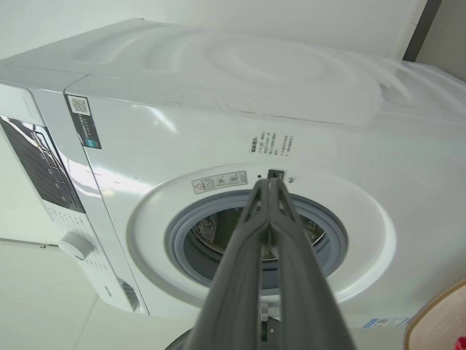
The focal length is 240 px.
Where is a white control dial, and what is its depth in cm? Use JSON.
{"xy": [74, 246], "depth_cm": 40.4}
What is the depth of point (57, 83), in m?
0.252
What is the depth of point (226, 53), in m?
0.447
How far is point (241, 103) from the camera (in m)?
0.274
